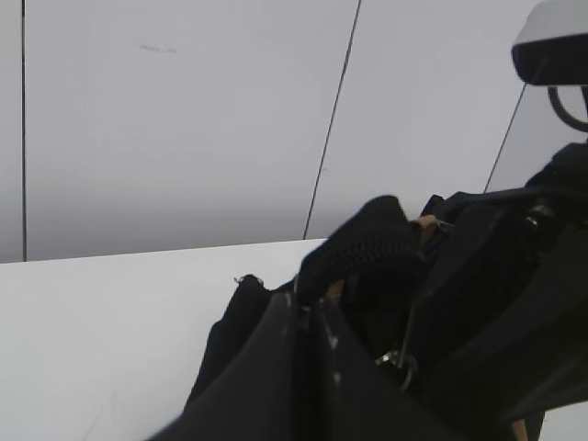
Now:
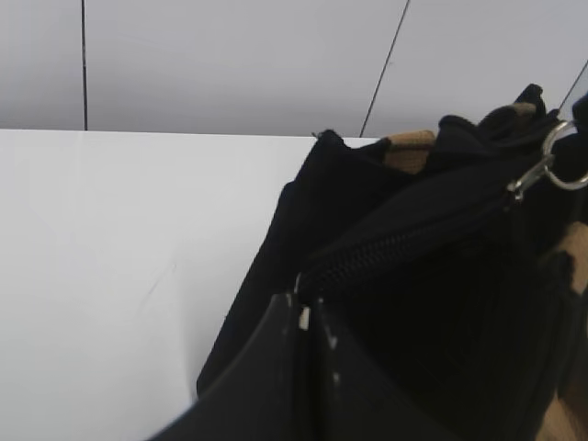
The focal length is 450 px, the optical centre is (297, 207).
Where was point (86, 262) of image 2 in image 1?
[20, 408]
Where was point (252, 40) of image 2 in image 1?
[192, 160]
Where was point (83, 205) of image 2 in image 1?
[17, 343]
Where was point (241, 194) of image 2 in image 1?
[185, 311]
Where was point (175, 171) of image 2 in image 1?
[117, 294]
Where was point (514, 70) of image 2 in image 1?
[434, 167]
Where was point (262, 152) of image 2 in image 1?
[206, 264]
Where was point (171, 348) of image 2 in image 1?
out of view
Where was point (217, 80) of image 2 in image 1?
[160, 197]
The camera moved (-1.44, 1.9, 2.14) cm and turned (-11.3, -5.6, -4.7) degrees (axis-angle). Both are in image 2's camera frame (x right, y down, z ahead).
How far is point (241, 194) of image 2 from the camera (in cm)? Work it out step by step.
Match in image 1: (185, 311)
Lens distortion: small
With the camera's turn undone = (185, 311) rotated by (11.3, 5.6, 4.7) degrees = (229, 212)
Shift in y = 212 − 194 = 18 px
Pixels from centre = 212 − 207 = 5 px
Depth = (focal length × move down − pixels from centre × move ahead) ÷ shift = (450 × 1.9 − 5 × 2.14) ÷ 18 = (855 − 10.7) ÷ 18 = 844.3 ÷ 18 = 46.9 cm
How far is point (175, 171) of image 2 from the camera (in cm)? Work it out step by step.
Match in image 1: (117, 294)
Lens distortion: small
With the camera's turn undone = (117, 294) rotated by (11.3, 5.6, 4.7) degrees = (166, 190)
Shift in y = 190 − 171 = 19 px
Pixels from centre = 190 − 207 = -17 px
Depth = (focal length × move down − pixels from centre × move ahead) ÷ shift = (450 × 1.9 − (-17) × 2.14) ÷ 19 = (855 − (-36.38)) ÷ 19 = 891.38 ÷ 19 = 46.9 cm
